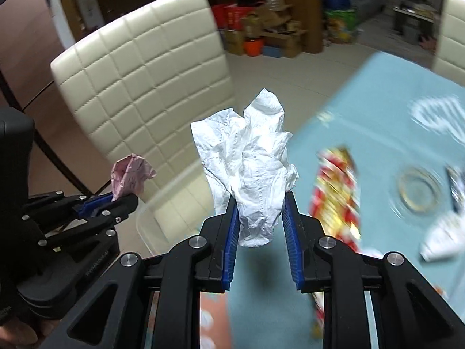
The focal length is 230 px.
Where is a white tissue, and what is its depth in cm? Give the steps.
Pixel: (243, 154)
Edges: (208, 183), (287, 159)
Size in the image = sqrt((287 - 208)^2 + (183 - 159)^2) = 83 px
Actual size ≈ 4.9 cm
Distance = focal length * actual size / size in the image = 230 * 4.9 / 83 = 13.6 cm
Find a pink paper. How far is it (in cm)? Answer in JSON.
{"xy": [129, 175], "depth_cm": 17.5}
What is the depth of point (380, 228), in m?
0.205
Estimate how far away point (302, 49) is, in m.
2.188
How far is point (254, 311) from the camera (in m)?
0.169
